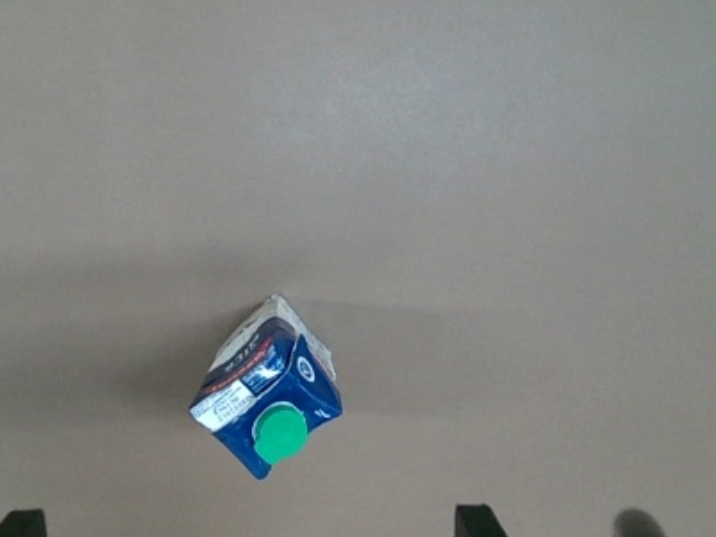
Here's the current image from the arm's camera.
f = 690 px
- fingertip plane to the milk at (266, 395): 10 inches
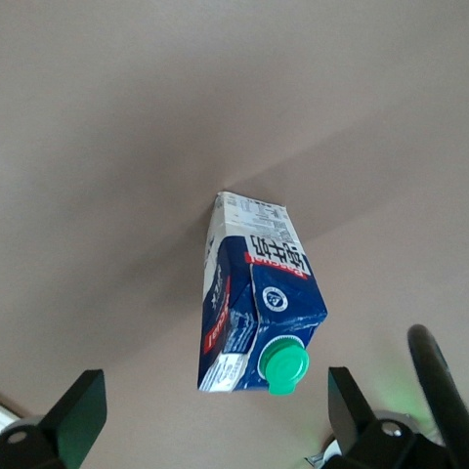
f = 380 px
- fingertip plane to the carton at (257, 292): 3 inches
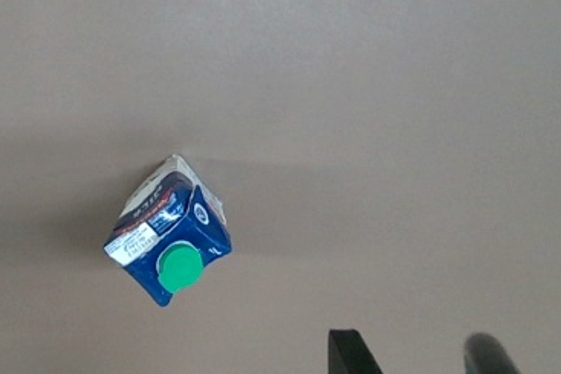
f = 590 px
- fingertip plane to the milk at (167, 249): 11 inches
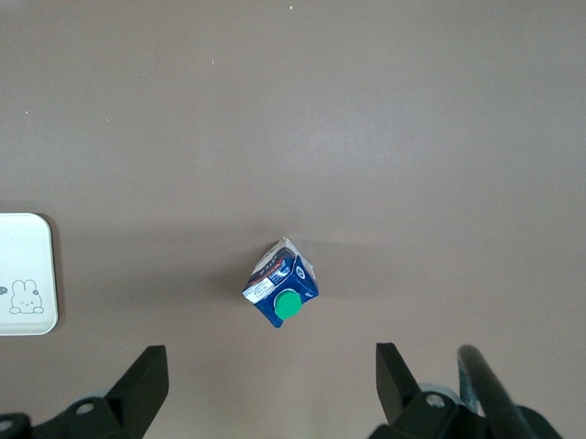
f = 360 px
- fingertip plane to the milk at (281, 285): 11 inches
